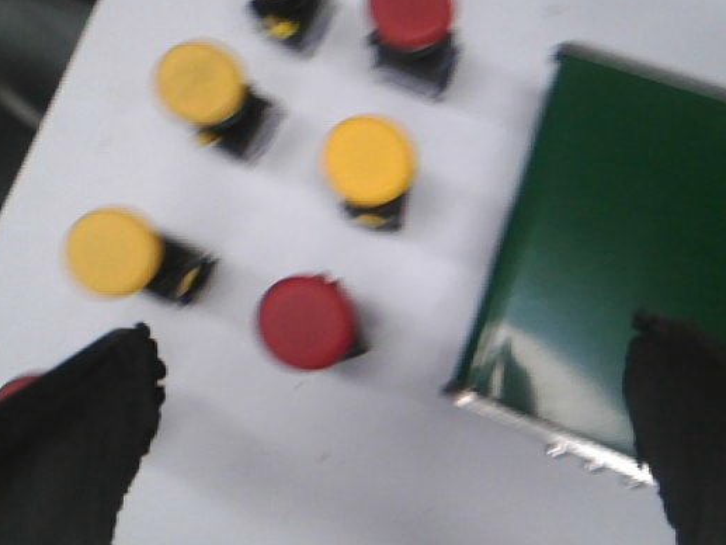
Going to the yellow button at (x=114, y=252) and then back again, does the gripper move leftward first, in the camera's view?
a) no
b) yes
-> b)
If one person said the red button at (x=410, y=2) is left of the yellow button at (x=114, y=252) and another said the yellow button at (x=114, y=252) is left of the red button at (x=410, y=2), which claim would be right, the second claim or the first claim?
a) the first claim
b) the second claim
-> b)
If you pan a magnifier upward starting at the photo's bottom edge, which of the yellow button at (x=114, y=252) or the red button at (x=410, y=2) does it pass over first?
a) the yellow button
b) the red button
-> a)
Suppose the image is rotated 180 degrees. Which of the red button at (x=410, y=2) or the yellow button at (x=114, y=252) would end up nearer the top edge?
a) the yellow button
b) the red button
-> a)
